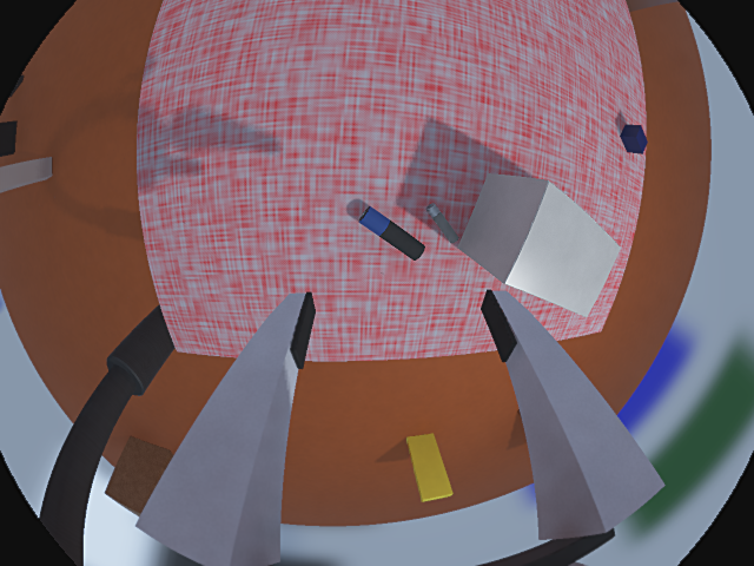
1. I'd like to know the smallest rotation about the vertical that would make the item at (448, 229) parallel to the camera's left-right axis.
50°.
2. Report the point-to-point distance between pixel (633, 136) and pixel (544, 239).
297 mm.
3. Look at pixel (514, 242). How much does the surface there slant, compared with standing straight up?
0°.
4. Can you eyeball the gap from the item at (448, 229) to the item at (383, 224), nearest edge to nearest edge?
23 mm.
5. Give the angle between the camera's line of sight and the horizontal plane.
65°.
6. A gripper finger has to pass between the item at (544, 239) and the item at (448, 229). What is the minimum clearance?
7 mm.
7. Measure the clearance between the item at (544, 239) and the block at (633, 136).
192 mm.
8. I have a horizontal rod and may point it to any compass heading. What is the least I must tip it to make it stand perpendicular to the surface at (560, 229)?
90°.
